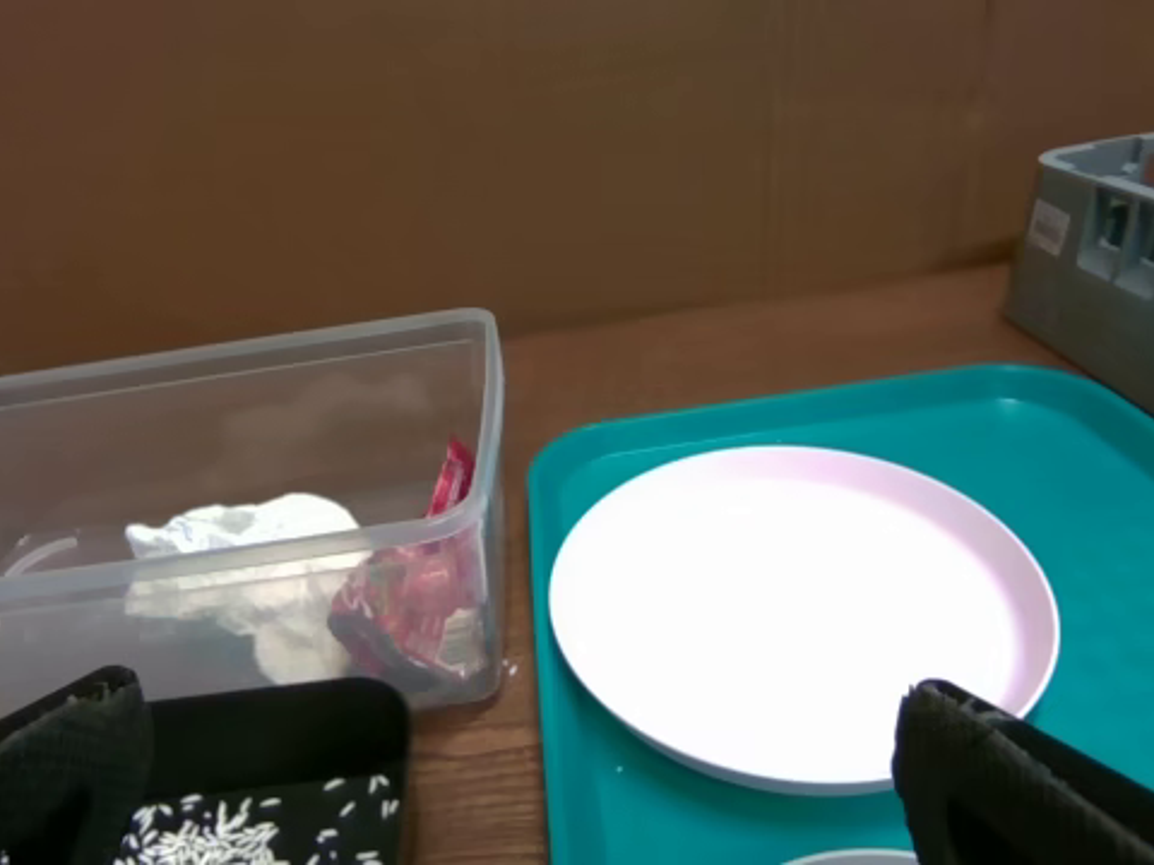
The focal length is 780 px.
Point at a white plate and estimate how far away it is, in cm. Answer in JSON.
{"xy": [789, 577], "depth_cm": 33.1}
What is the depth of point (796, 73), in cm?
52.3
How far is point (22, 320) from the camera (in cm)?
65.0
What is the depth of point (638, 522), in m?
0.363
